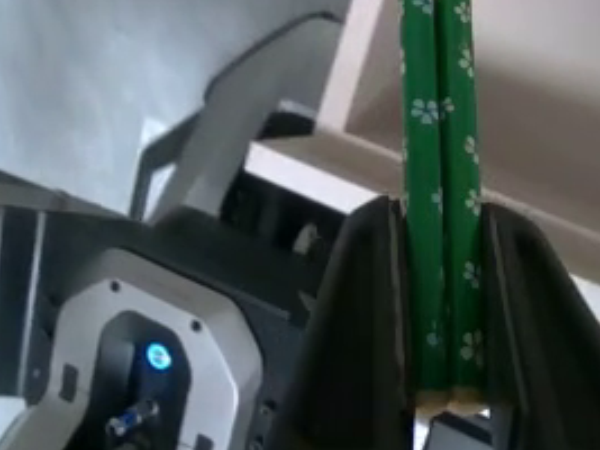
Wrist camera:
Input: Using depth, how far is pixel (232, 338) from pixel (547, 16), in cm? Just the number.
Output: 31.1
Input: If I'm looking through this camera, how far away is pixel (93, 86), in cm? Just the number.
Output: 117.3
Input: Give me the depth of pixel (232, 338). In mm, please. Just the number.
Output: 406
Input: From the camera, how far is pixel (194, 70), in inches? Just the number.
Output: 42.4
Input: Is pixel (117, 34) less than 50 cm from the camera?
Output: no
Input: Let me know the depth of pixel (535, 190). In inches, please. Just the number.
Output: 20.1
